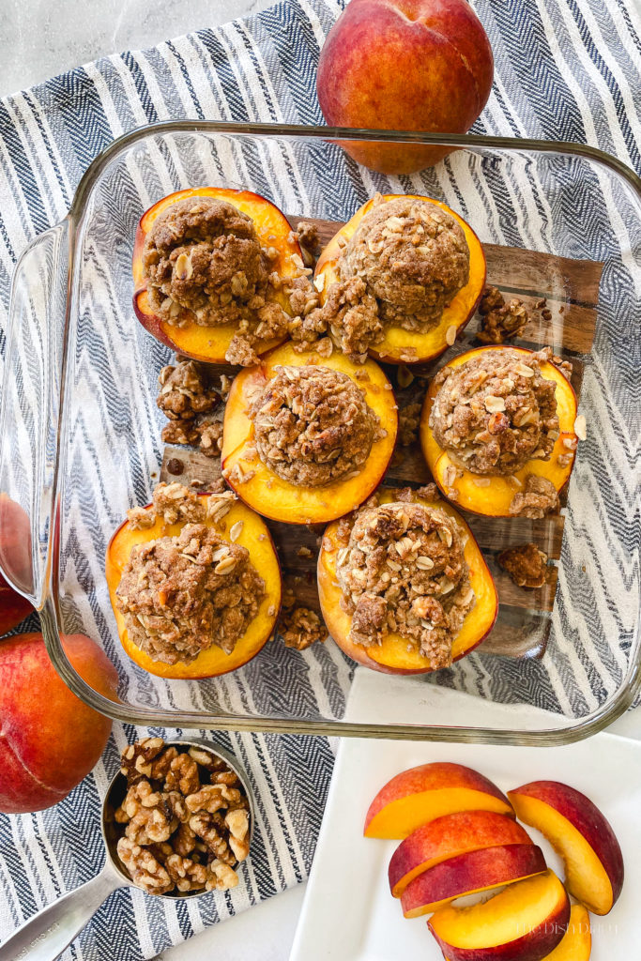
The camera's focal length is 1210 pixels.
the crumble topping at (188, 581) measured width (centimeters) ... 6
the baked peach half at (413, 589) real width (centimeters) ... 7
